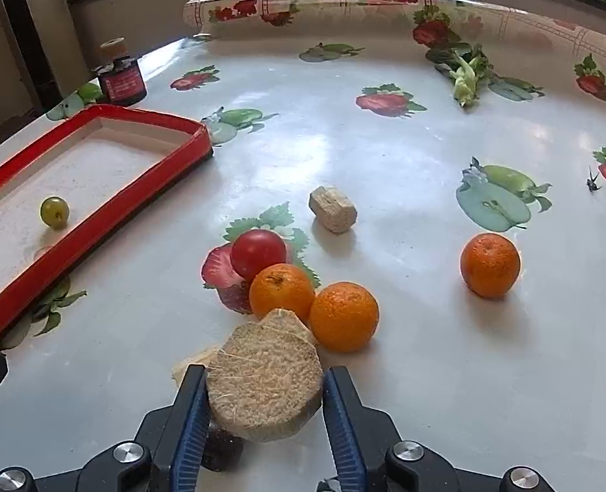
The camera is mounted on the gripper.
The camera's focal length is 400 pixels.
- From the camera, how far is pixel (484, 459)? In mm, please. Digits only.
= 152
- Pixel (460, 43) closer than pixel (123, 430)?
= no
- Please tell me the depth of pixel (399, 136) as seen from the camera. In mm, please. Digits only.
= 348
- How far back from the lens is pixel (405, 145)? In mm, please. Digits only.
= 338
